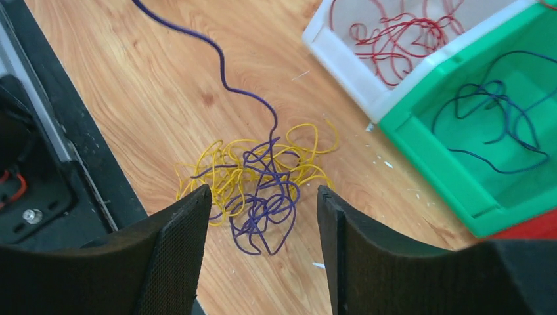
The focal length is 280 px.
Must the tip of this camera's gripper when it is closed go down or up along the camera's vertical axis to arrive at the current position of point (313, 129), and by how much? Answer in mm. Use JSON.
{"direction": "up", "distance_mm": 46}

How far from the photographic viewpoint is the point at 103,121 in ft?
1.02

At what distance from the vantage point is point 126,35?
0.35m

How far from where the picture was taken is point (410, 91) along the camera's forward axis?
22.6cm

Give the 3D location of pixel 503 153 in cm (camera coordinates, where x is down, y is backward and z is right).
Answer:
(-0.3, -26.1, 21.2)

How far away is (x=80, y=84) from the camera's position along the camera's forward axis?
0.33m

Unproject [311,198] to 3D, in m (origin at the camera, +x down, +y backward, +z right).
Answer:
(0.040, -0.263, 0.033)

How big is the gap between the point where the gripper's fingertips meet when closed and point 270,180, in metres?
0.12

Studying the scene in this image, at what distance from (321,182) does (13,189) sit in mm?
305

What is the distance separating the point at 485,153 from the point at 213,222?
0.26 m

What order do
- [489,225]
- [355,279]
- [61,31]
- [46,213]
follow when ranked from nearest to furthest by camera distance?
[355,279], [489,225], [46,213], [61,31]

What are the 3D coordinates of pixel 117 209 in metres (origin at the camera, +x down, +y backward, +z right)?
(0.055, -0.290, -0.163)

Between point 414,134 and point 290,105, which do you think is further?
point 290,105

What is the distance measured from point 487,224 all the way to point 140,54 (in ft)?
1.27

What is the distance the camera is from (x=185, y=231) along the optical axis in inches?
4.16

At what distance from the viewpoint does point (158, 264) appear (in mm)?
82

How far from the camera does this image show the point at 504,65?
282mm

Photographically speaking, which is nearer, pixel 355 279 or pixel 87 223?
pixel 355 279

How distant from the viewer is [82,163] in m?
0.31

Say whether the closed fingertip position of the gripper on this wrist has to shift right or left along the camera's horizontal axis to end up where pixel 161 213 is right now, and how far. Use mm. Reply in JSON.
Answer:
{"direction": "left", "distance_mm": 36}

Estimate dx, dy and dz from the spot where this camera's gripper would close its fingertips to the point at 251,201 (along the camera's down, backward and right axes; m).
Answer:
(0.023, -0.115, -0.017)

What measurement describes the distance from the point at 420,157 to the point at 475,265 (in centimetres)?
21.7

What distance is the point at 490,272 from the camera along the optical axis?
35mm

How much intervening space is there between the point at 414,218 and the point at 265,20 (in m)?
0.28

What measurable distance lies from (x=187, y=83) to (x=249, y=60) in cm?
7.5

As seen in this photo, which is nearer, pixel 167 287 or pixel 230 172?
pixel 167 287

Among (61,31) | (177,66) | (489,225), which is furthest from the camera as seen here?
(61,31)
